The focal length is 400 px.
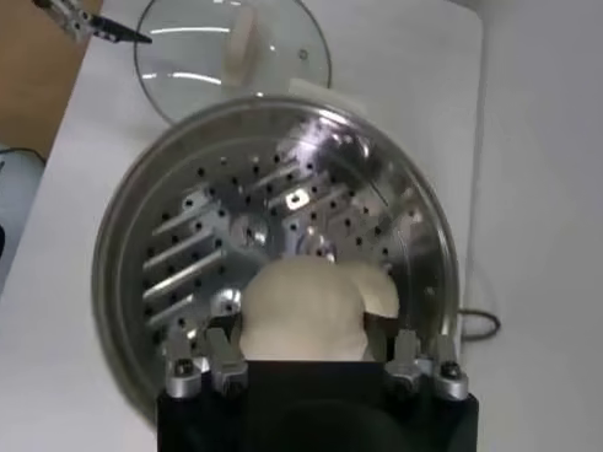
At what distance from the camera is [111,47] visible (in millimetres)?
525

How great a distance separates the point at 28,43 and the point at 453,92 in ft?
3.754

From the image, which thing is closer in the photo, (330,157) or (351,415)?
(351,415)

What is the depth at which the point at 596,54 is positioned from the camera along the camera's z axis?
0.490m

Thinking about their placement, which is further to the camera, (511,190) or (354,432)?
(511,190)

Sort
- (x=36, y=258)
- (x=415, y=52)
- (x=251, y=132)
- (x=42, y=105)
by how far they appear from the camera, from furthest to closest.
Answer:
1. (x=42, y=105)
2. (x=415, y=52)
3. (x=36, y=258)
4. (x=251, y=132)

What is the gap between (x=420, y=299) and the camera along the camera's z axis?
1.192 ft

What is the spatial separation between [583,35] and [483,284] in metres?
0.340

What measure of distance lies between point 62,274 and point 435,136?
0.552 meters

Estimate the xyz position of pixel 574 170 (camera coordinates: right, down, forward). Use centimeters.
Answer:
(31.8, -6.5, 48.0)

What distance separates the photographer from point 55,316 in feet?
1.464

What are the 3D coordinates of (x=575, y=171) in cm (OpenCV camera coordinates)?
(31.8, -6.3, 47.8)

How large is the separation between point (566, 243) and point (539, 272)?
4.5 centimetres

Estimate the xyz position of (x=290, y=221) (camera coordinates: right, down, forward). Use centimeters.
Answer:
(-1.1, -0.4, 39.4)

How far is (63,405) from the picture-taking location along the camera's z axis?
1.412 ft

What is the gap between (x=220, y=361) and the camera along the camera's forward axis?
15.3cm

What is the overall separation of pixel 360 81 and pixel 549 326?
0.412 meters

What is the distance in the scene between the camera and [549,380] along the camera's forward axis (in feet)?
1.457

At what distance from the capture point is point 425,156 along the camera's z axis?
61.8cm

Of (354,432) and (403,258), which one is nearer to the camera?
(354,432)

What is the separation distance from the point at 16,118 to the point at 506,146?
1.176 metres

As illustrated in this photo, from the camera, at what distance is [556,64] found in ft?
1.785

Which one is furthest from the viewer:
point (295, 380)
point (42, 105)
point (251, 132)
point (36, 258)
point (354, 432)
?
point (42, 105)
